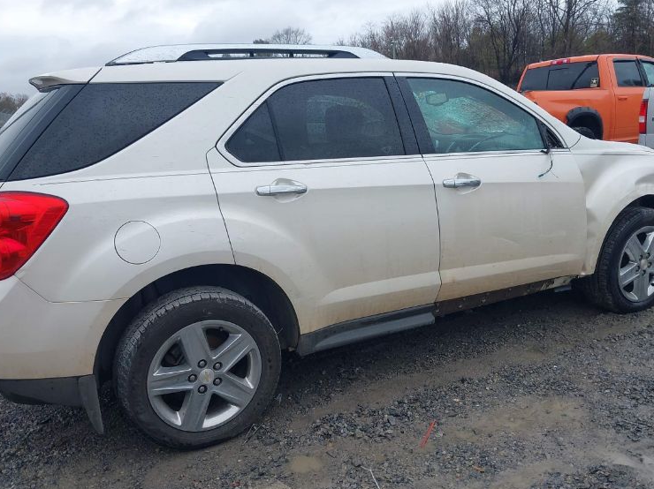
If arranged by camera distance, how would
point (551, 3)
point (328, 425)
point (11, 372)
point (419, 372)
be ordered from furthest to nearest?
point (551, 3)
point (419, 372)
point (328, 425)
point (11, 372)

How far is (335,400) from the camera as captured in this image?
332cm

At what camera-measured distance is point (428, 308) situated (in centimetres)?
345

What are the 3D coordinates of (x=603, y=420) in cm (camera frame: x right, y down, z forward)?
(137, 87, 297)

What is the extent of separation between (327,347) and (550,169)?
71.5 inches

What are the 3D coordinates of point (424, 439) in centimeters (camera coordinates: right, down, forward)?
(47, 94, 290)

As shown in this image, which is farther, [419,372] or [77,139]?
[419,372]

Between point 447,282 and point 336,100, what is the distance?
3.95ft

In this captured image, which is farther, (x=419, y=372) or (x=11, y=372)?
(x=419, y=372)

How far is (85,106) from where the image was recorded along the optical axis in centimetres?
269

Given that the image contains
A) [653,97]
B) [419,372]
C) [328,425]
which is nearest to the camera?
[328,425]

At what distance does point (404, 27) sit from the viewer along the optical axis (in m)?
35.7

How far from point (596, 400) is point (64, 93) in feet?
10.1

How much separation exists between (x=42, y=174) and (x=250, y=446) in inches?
62.2

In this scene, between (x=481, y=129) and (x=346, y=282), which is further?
(x=481, y=129)

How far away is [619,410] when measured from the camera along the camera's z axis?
306 centimetres

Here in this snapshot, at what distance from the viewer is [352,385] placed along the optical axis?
348 centimetres

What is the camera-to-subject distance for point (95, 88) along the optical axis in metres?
2.72

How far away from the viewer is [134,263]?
255 cm

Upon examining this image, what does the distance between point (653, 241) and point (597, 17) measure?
100ft

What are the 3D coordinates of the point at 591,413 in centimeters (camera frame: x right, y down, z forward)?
(134, 86, 305)

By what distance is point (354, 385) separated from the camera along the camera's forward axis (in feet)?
11.4

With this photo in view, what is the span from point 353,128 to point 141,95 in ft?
3.64
